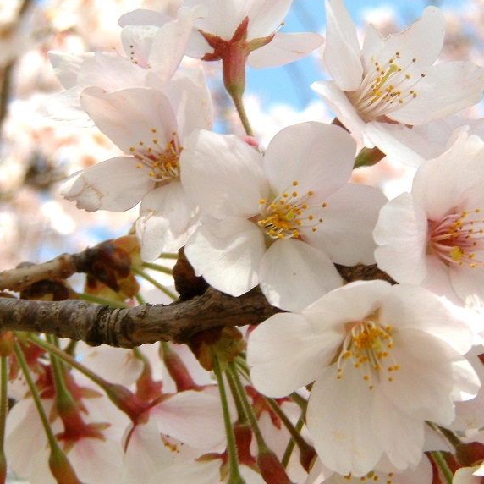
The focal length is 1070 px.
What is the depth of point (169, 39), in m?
0.16
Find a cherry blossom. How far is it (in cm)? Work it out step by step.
Pixel: (367, 370)
Opposite edges: (249, 363), (477, 380)
Size in the image = sqrt((477 - 249)^2 + (380 - 363)^2) = 229 px
Actual size: about 3.2 cm
Distance = focal length * actual size / size in the image = 1070 * 3.2 / 229 = 15.0 cm
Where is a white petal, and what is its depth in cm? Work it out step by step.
Pixel: (343, 423)
Opposite edges: (330, 366), (357, 475)
Size in the image = sqrt((357 - 330)^2 + (475 - 366)^2) = 112 px
Actual size: about 1.6 cm
Distance = focal length * actual size / size in the image = 1070 * 1.6 / 112 = 15.3 cm
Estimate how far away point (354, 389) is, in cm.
15.6
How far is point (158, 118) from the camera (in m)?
0.17
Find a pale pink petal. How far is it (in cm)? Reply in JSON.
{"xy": [342, 46], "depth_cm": 16.2}
